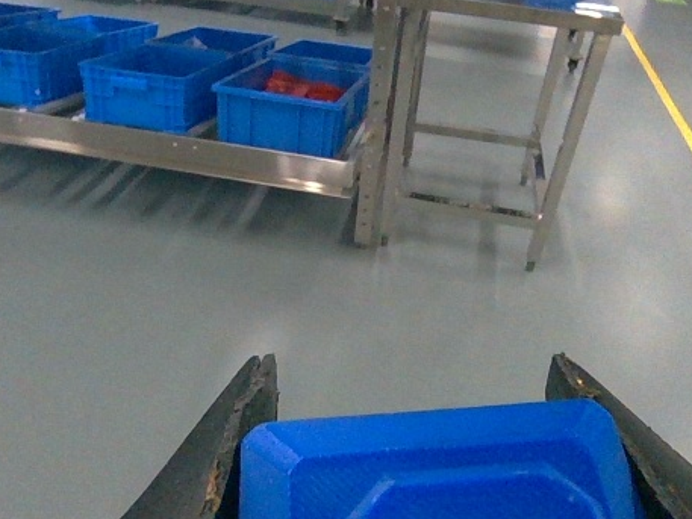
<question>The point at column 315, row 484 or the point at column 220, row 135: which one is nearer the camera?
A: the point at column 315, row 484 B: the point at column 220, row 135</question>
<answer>A</answer>
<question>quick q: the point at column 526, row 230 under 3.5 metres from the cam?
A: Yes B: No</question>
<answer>A</answer>
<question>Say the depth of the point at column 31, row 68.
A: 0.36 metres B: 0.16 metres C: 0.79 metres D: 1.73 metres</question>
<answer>D</answer>
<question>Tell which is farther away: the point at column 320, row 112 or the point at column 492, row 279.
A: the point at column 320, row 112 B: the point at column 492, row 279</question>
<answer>B</answer>
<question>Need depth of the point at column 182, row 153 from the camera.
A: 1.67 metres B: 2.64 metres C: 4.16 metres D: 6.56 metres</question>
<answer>A</answer>
